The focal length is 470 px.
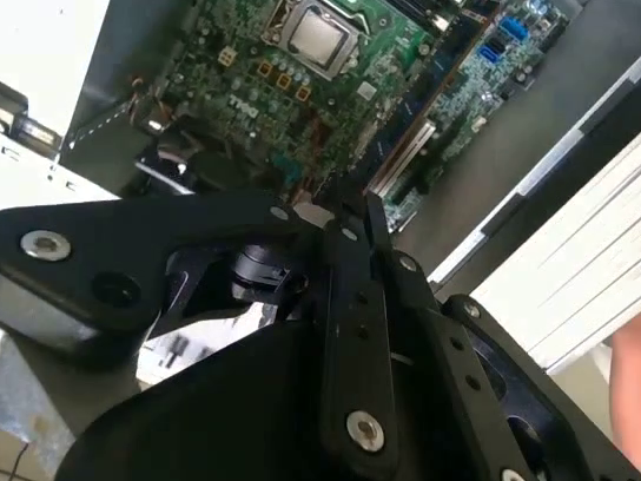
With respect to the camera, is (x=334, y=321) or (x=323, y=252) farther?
(x=323, y=252)

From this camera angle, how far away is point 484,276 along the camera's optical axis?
287 millimetres

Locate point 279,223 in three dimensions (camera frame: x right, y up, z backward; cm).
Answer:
(-0.9, 0.4, -10.7)

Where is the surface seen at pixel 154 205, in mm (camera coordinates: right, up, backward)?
(-32, 7, -91)

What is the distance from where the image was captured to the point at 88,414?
2.47 inches

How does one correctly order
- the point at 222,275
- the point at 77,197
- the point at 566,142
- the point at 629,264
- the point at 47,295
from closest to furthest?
the point at 47,295 < the point at 222,275 < the point at 566,142 < the point at 77,197 < the point at 629,264

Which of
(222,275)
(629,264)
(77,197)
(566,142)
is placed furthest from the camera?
(629,264)

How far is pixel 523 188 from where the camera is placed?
0.846 ft

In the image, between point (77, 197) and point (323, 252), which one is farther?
point (77, 197)

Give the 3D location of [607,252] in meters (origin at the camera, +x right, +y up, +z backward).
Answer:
(0.301, -0.013, -0.474)

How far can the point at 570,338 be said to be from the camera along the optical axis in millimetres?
536

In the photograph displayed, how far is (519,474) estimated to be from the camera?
0.219 ft

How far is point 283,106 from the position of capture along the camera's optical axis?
15.76 inches

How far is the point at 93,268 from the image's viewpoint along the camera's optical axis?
0.233 ft

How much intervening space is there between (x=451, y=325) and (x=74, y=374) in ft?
0.23

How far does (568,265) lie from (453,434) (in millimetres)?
471

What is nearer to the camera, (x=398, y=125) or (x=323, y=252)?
(x=323, y=252)

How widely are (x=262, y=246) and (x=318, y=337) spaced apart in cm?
2.9

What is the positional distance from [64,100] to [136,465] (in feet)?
0.87

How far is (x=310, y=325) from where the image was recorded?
0.09m

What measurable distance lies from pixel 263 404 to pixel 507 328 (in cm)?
51.6

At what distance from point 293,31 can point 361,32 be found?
53 mm

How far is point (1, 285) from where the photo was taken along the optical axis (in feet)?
0.21
